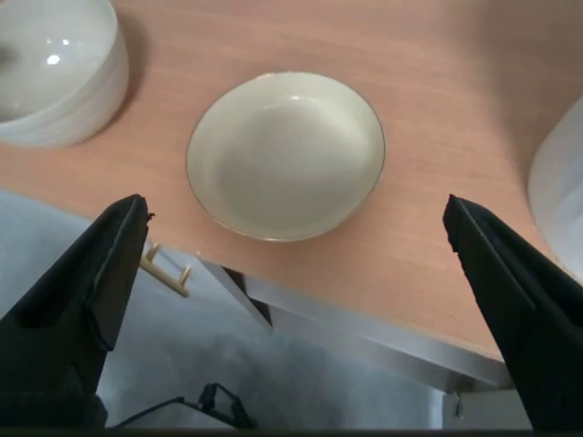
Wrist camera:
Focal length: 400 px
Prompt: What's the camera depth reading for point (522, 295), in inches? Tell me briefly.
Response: 3.5 inches, roughly.

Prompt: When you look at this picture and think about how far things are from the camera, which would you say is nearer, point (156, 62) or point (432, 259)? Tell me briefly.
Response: Looks like point (432, 259).

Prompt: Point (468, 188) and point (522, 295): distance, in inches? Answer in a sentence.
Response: The distance is about 9.1 inches.

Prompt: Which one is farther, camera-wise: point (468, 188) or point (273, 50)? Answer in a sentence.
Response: I'd go with point (273, 50).

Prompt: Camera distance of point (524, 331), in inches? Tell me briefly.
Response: 3.5 inches.

